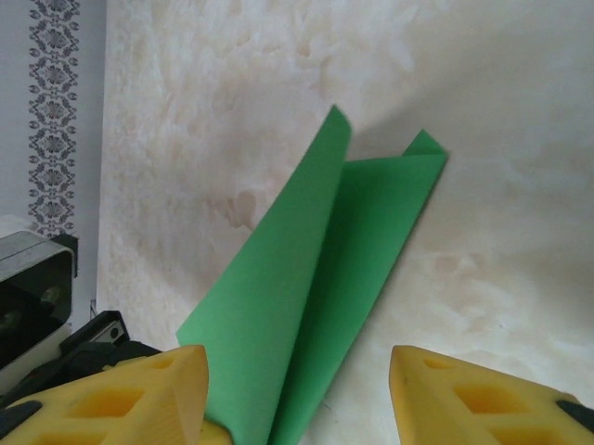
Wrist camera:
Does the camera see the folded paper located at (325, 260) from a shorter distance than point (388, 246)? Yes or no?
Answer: No
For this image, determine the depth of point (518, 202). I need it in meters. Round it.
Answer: I'd say 0.11 meters.
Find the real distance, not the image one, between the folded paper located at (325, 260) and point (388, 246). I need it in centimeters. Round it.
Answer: Straight line: 4 centimeters.
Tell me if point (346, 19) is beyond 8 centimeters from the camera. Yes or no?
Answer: Yes
